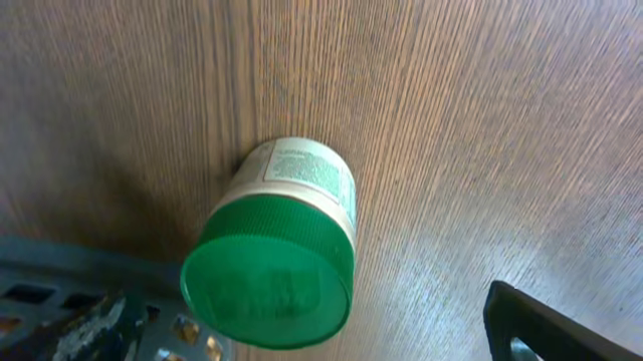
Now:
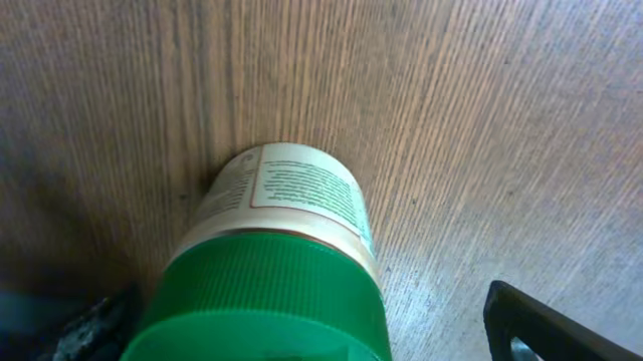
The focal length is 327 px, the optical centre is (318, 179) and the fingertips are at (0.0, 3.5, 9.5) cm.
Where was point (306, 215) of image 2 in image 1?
[301, 186]
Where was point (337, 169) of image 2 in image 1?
[329, 157]
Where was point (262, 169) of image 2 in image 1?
[273, 156]
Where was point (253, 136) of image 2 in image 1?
[270, 132]
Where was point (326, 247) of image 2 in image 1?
[312, 207]
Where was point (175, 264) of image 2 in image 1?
[213, 216]
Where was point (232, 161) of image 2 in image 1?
[254, 151]
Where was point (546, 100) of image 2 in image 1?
[496, 105]
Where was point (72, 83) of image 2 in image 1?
[143, 94]
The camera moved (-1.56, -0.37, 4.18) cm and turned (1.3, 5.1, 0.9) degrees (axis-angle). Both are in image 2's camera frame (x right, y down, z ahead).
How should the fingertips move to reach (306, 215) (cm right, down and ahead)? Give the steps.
Match in image 1: (301, 186)
Lens distortion: small
Without the rotation = (301, 186) rotated by (-1.3, -5.1, -0.9) degrees = (272, 194)
Shift in x = 272 − 306 = -34 px
Pixels from centre = 272 − 318 = -46 px
Depth = (focal length × move right − pixels from centre × move ahead) / shift = (327 × (-1.56) − (-46) × 4.18) / (-34) = (-510.12 − (-192.28)) / (-34) = -317.84 / (-34) = 9.3 cm
Right of the camera = (x − centre x) × depth / focal length = (306 − 318) × 9.3 / 327 = -0.3 cm
Down from the camera = (y − centre y) × depth / focal length = (215 − 179) × 9.3 / 327 = 1.0 cm
From the fingertips = (right, down, depth) − fingertips = (-0.3, 1.0, 9.3) − (0.0, 3.5, 9.5) = (-0.3, -2.5, -0.2) cm
Between the fingers? no
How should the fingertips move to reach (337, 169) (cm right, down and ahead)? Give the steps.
Match in image 1: (329, 157)
Lens distortion: small
Without the rotation = (329, 157) rotated by (-1.3, -5.1, -0.9) degrees = (300, 164)
Shift in x = 300 − 337 = -37 px
Pixels from centre = 300 − 318 = -18 px
Depth = (focal length × move right − pixels from centre × move ahead) / shift = (327 × (-1.56) − (-18) × 4.18) / (-37) = (-510.12 − (-75.24)) / (-37) = -434.88 / (-37) = 11.8 cm
Right of the camera = (x − centre x) × depth / focal length = (337 − 318) × 11.8 / 327 = 0.7 cm
Down from the camera = (y − centre y) × depth / focal length = (169 − 179) × 11.8 / 327 = -0.4 cm
From the fingertips = (right, down, depth) − fingertips = (0.7, -0.4, 11.8) − (0.0, 3.5, 9.5) = (0.7, -3.9, 2.3) cm
Between the fingers? no
